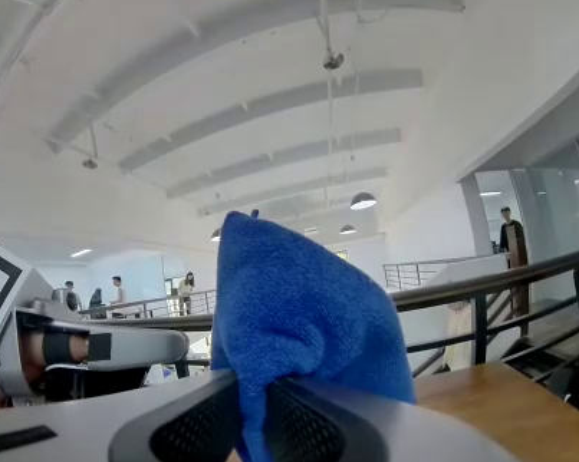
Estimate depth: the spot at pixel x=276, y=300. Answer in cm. 9.5 cm.
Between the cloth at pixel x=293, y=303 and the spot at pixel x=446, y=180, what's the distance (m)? Close to 4.259 m.
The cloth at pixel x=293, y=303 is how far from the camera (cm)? Around 9.6 cm.
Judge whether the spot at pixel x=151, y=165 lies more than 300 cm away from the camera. yes
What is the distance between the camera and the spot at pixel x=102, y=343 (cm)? It's roughly 10.0 cm from the lens.
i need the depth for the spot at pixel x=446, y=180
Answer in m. 3.324 m from the camera.
